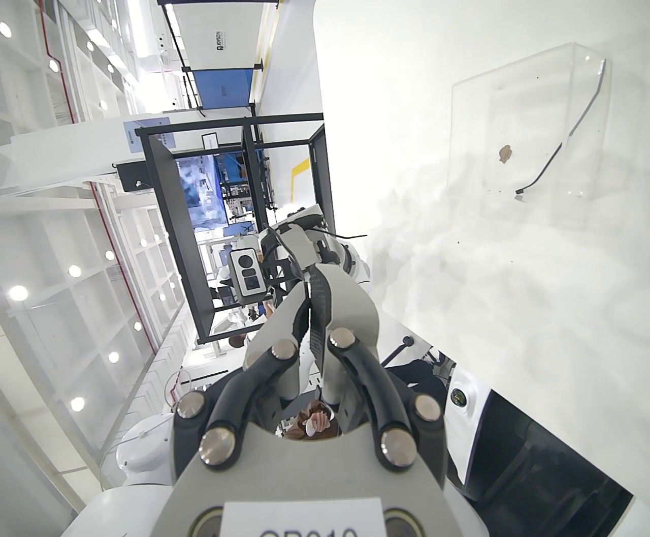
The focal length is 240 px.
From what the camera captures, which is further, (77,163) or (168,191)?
(77,163)

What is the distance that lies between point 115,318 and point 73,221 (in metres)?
1.626

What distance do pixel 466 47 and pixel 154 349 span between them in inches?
215.38

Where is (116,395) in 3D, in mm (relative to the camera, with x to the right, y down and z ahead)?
(-3077, 1929, 3535)

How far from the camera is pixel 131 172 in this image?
3062mm

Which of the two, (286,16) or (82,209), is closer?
(286,16)

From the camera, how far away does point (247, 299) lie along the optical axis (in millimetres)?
283

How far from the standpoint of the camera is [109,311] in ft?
12.479

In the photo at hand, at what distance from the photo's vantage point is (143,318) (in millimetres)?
4236

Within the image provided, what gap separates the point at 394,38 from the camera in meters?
0.292

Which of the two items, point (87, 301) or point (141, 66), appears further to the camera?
point (141, 66)

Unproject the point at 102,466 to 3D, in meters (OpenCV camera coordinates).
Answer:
(-2.820, 2.566, 2.898)

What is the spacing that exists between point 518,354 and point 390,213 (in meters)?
0.246

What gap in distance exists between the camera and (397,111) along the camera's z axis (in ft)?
1.051

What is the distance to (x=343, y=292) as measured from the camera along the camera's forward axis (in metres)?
0.099

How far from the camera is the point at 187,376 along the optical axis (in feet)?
14.393

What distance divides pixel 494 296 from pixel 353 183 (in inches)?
12.96
